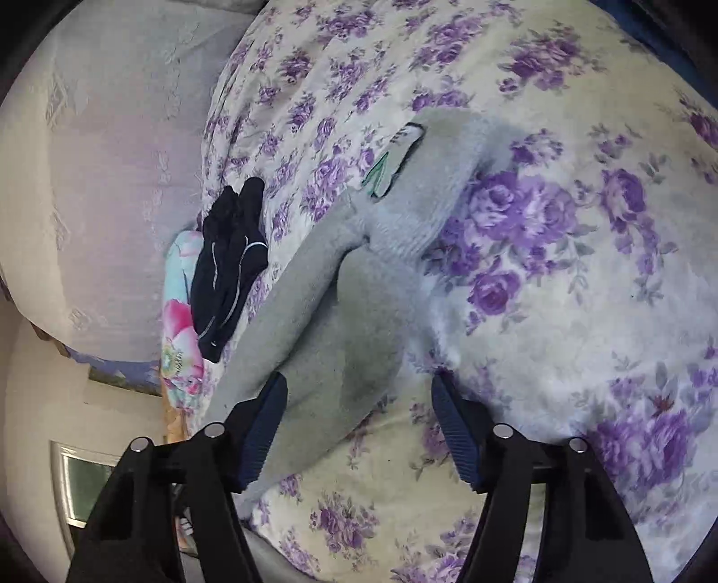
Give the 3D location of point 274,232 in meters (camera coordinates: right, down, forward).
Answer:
(-0.097, -0.083, 0.294)

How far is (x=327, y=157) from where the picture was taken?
8.90 inches

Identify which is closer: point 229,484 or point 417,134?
point 229,484

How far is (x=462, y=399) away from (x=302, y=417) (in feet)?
0.388

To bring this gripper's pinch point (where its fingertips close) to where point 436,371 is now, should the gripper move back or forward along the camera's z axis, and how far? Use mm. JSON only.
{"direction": "back", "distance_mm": 20}

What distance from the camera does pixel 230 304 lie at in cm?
35.5

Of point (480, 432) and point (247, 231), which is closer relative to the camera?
point (480, 432)

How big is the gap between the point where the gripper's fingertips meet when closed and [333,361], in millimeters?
30

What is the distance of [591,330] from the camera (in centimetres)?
6.2

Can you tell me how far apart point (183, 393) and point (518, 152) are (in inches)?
32.20

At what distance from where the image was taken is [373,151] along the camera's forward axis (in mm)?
171

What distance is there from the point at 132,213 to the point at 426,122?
31.76 inches

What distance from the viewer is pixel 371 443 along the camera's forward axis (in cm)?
13.0

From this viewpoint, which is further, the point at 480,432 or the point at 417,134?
the point at 417,134

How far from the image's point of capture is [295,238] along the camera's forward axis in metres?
0.248

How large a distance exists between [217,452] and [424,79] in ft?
0.751

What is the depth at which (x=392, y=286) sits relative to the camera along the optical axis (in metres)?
0.102

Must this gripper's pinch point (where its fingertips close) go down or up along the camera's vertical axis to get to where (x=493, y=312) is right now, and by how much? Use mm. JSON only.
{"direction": "up", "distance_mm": 34}

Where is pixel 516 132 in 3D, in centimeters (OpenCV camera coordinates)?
(6.7, -7.5, 8.8)

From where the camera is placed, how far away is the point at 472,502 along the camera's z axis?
80mm

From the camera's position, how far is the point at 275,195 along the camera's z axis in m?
0.324

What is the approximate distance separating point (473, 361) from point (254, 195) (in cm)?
38.5

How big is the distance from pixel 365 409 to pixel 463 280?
0.256 feet

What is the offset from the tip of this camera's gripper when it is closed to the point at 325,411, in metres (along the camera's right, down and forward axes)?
(-0.022, 0.026, 0.025)

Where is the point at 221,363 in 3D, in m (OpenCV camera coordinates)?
(-0.247, 0.103, 0.439)

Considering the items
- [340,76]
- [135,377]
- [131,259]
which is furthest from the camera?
[135,377]

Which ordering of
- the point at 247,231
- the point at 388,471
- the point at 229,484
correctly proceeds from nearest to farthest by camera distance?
the point at 229,484
the point at 388,471
the point at 247,231
